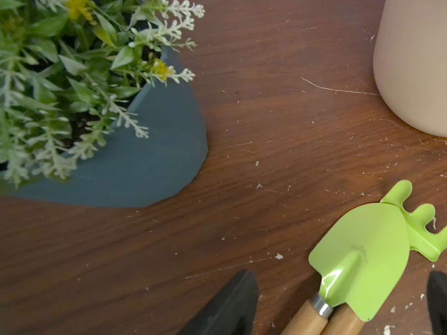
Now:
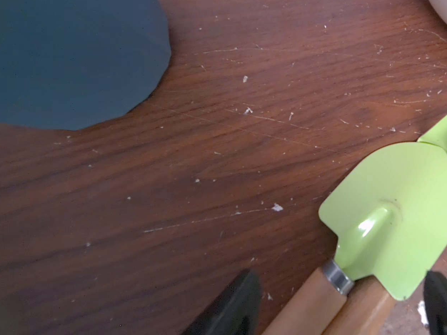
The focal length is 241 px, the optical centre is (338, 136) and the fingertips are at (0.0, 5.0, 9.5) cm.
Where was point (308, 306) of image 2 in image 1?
[300, 328]
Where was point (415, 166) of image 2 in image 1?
[376, 221]
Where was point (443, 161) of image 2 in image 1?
[398, 216]
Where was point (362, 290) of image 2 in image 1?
[338, 314]
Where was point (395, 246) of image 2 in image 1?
[362, 281]
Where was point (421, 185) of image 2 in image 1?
[380, 235]
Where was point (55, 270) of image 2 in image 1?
[124, 308]
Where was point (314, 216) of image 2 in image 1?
[305, 261]
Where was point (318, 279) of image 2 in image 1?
[307, 307]
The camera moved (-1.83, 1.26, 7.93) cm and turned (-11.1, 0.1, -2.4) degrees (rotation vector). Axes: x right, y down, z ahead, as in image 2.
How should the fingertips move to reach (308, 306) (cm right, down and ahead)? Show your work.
Match in image 1: (300, 328)
Lens distortion: small, but non-square pixels can throw off triangulation
Estimated depth ≈ 13.0 cm
Right of the camera ≈ -1.6 cm
Down from the camera ≈ 8.5 cm
Offset = (right, down, depth) − fingertips = (-1.6, 8.5, 13.0) − (0.0, 5.0, 9.5) = (-1.6, 3.5, 3.5) cm
Between the fingers? no
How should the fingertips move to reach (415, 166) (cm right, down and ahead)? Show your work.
Match in image 1: (376, 221)
Lens distortion: small
With the camera's turn undone = (376, 221) rotated by (11.1, -0.1, 2.4) degrees = (371, 173)
Disparity in x = 371 − 415 = -44 px
Pixels from centre = 371 − 338 = 33 px
Depth = (focal length × move right − pixels from centre × move ahead) ÷ disparity = (241 × (-1.83) − 33 × 7.93) ÷ (-44) = (-441.03 − 261.69) ÷ (-44) = -702.72 ÷ (-44) = 16.0 cm
Right of the camera ≈ 5.1 cm
Down from the camera ≈ 1.8 cm
Offset = (right, down, depth) − fingertips = (5.1, 1.8, 16.0) − (0.0, 5.0, 9.5) = (5.1, -3.2, 6.5) cm
Between the fingers? no
